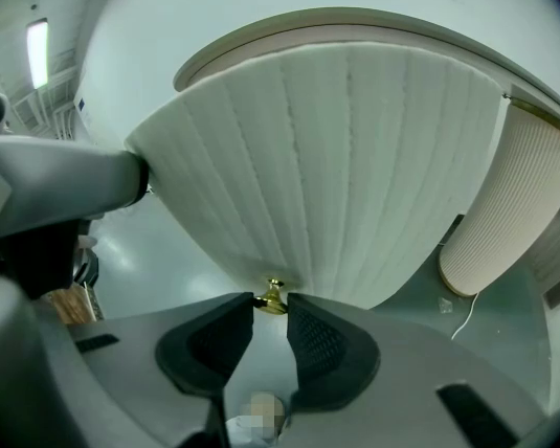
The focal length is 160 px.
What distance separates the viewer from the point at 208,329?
0.066 meters

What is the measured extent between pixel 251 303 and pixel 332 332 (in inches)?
2.47

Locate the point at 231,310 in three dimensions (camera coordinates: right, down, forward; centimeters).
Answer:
(-2.9, 5.3, 8.7)

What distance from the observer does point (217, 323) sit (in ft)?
0.239

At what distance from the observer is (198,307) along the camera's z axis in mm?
78

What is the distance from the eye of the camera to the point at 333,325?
0.217ft

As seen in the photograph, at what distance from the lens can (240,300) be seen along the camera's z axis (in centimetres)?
9.9

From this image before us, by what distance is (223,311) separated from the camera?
0.082m

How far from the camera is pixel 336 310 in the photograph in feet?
0.266

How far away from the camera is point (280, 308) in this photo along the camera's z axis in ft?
0.362

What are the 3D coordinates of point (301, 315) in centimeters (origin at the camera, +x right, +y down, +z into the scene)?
(1.4, 5.8, 9.2)

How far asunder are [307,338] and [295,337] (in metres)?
0.019

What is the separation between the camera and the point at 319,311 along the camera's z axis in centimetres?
8.2

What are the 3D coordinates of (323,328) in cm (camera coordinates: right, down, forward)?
(2.2, 5.2, 7.1)
